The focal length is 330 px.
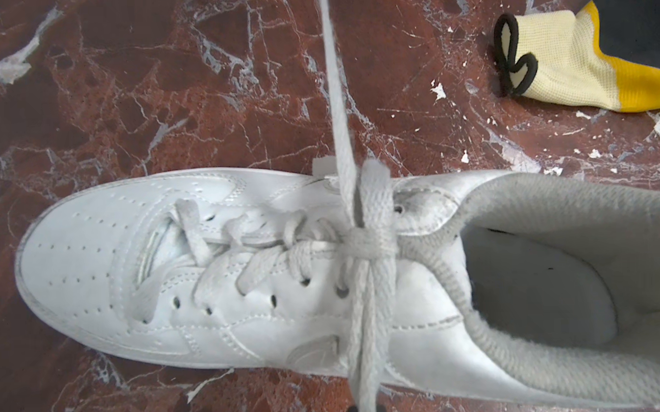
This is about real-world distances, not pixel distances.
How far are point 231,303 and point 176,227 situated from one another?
0.139 feet

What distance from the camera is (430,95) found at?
23.0 centimetres

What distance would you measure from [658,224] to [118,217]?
19.9 centimetres

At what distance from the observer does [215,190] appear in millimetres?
156

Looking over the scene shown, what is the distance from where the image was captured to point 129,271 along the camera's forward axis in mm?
132

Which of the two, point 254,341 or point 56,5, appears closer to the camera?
point 254,341

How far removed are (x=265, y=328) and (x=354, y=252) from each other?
0.155 ft

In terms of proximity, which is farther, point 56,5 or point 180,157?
point 56,5

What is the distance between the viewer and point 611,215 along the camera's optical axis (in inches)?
3.96

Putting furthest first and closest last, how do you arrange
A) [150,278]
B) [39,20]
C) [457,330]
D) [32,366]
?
[39,20]
[32,366]
[150,278]
[457,330]

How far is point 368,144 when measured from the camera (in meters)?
0.221

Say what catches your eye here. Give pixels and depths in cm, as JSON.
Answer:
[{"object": "knot", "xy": [370, 245], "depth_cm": 8.2}]

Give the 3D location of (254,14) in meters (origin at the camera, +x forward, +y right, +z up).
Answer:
(0.264, -0.053, 0.130)

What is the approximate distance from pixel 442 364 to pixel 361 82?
7.65 inches

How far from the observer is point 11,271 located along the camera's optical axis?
0.694ft

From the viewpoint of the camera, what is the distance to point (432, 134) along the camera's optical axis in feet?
0.720

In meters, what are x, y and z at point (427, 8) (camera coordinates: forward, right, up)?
(0.256, 0.076, 0.139)

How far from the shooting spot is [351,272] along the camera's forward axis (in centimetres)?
8.7
